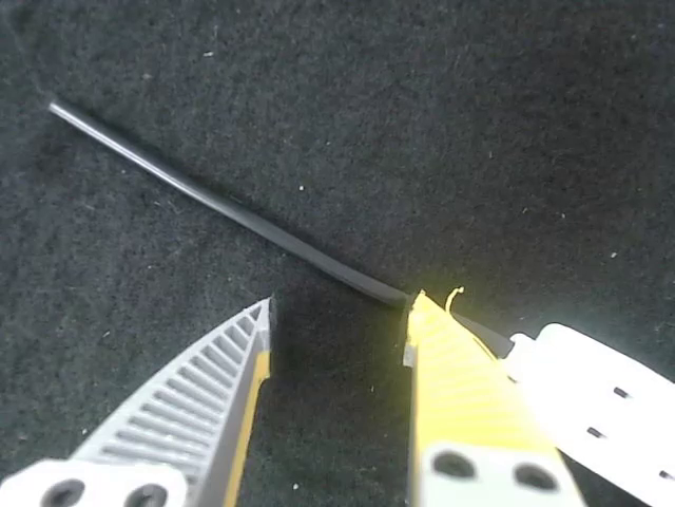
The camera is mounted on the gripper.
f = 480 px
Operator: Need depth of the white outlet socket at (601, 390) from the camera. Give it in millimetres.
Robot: about 118 millimetres
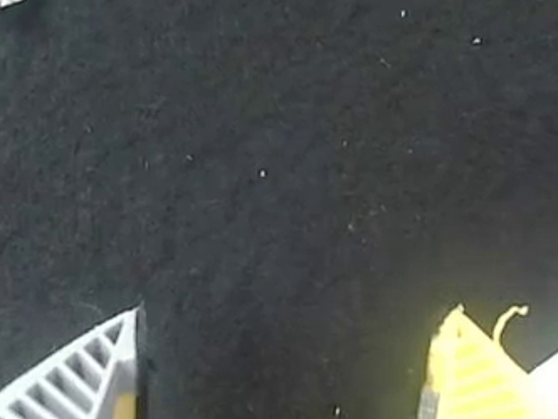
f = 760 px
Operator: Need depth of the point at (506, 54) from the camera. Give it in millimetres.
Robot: about 228 millimetres
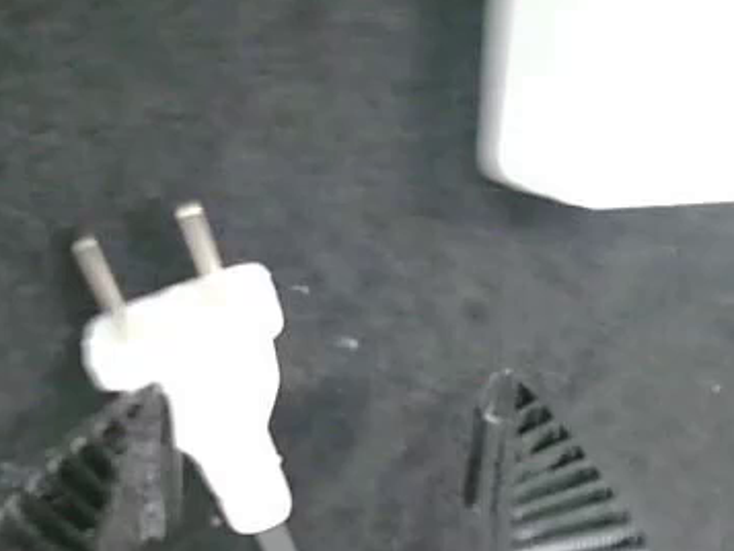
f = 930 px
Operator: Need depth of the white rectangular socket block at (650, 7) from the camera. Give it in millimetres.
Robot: about 112 millimetres
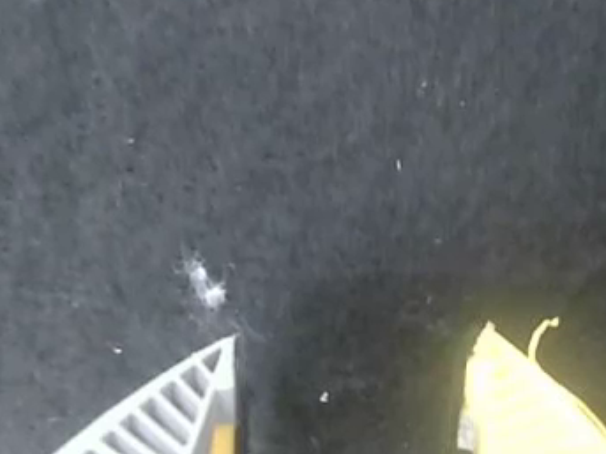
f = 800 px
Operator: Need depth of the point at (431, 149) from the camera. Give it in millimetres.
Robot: about 132 millimetres
